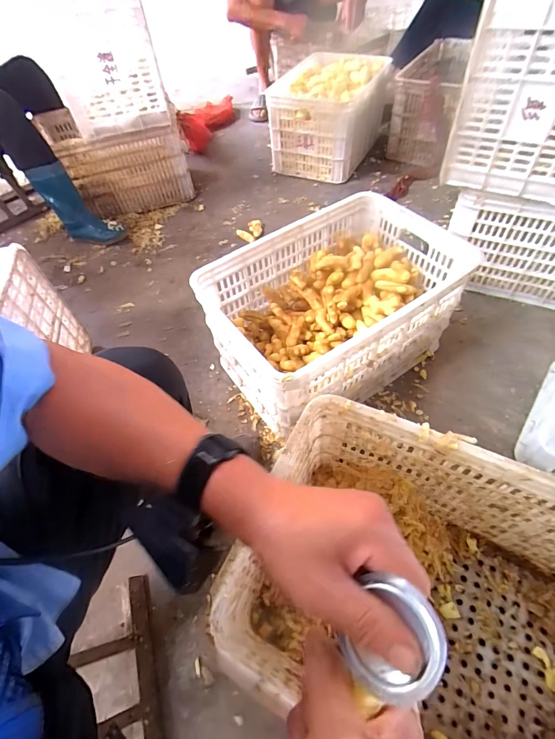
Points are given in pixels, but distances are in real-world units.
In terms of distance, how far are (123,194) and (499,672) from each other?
172.0 centimetres

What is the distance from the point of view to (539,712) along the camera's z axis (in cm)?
51.6

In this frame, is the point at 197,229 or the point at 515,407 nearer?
the point at 515,407

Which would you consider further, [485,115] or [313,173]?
[313,173]

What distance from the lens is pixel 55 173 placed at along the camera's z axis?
1152mm

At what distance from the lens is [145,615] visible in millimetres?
626

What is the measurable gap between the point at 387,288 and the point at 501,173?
12.98 inches

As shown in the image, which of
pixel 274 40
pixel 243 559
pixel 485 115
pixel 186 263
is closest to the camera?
pixel 243 559

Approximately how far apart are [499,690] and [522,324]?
813mm

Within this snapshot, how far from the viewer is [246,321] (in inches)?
34.85

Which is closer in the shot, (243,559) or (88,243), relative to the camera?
(243,559)

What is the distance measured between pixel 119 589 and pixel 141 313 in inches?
30.55

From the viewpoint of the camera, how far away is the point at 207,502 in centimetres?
22.9

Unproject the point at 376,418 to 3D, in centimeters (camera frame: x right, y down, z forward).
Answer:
(14.5, 7.2, 51.3)

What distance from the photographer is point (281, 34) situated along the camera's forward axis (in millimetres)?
1667

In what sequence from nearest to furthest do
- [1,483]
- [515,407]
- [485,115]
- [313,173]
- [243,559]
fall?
[1,483]
[243,559]
[485,115]
[515,407]
[313,173]

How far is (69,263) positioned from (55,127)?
56.2cm

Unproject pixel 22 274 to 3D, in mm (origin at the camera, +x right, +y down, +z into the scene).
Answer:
(-565, -210, 772)

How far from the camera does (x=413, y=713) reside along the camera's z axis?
0.653ft

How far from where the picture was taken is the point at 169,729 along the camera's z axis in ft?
1.772

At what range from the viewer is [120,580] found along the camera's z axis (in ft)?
2.181

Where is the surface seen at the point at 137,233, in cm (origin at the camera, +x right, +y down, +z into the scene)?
(-53.4, -52.1, 133.2)

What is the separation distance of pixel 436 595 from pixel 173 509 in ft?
1.920
